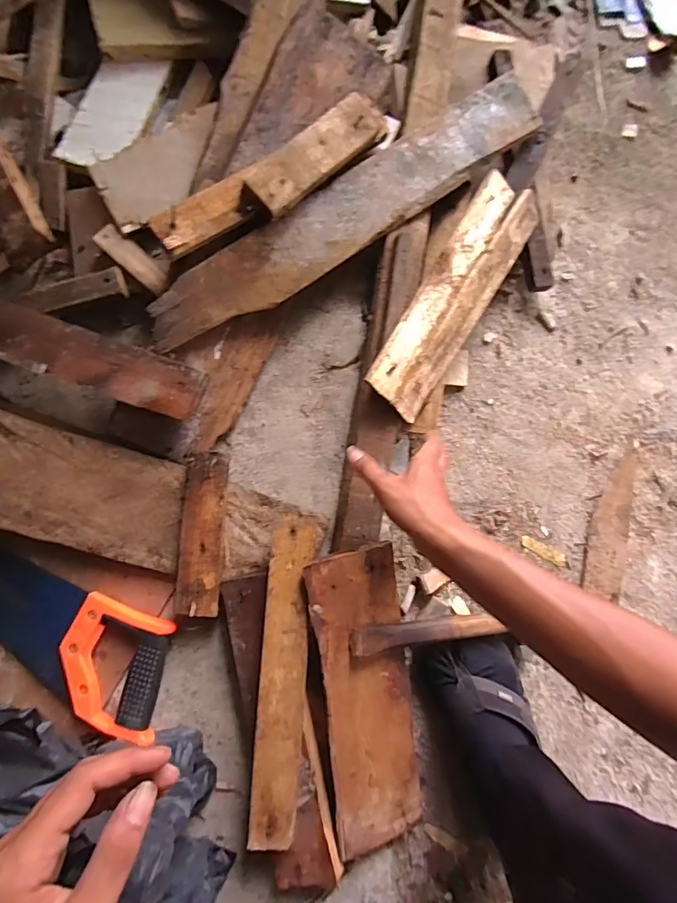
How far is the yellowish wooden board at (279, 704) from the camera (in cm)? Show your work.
Opposite edges: (298, 517), (269, 852)
Actual size ≈ 33.6 cm
Size in the image = √((298 − 269)² + (852 − 517)²) = 336 px
Focal length ≈ 480 px
Depth = focal length × actual size ÷ size in the image = 480 × 33.6 ÷ 336 = 48.0 cm
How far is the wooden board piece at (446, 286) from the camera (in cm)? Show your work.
Opposite edges: (527, 188), (393, 409)
Actual size ≈ 31.0 cm
Size in the image = √((527 − 393)² + (409 − 188)²) = 258 px
Depth = focal length × actual size ÷ size in the image = 480 × 31.0 ÷ 258 = 57.7 cm
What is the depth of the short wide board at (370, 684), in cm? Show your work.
Opposite edges: (346, 552), (384, 845)
Actual size ≈ 31.4 cm
Size in the image = √((384 − 346)² + (845 − 552)²) = 295 px
Depth = focal length × actual size ÷ size in the image = 480 × 31.4 ÷ 295 = 51.1 cm
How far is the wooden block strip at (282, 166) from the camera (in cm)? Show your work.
Opposite edges: (165, 249), (381, 112)
Actual size ≈ 28.6 cm
Size in the image = √((381 − 165)² + (249 − 112)²) = 256 px
Depth = focal length × actual size ÷ size in the image = 480 × 28.6 ÷ 256 = 53.6 cm
